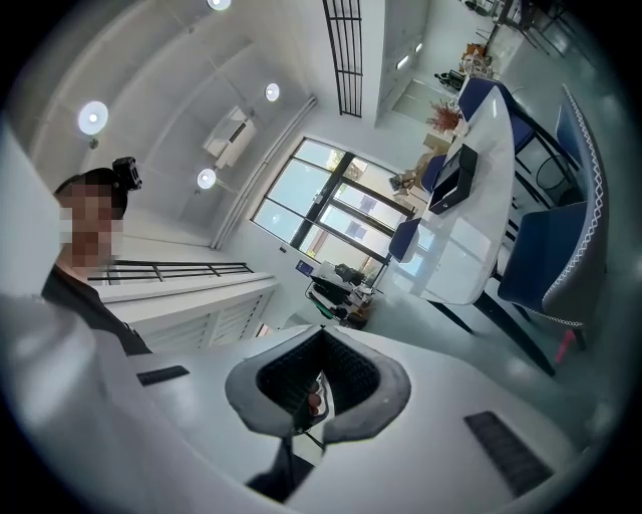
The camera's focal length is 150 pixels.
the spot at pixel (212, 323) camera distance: 242.6 centimeters
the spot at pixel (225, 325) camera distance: 310.0 centimeters
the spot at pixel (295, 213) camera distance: 454.9 centimeters
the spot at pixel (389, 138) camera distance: 378.6 centimeters
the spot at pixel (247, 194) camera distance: 432.0 centimeters
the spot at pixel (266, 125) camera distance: 415.5 centimeters
